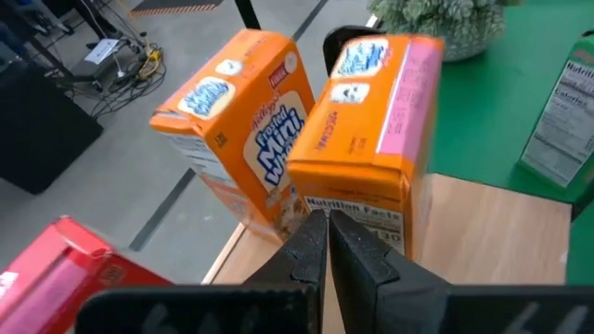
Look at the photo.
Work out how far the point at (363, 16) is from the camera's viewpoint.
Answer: Depth: 2.031 meters.
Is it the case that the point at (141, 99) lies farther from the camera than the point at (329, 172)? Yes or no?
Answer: Yes.
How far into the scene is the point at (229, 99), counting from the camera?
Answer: Roughly 0.132 meters.
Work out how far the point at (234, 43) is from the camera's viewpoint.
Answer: Roughly 0.153 meters.
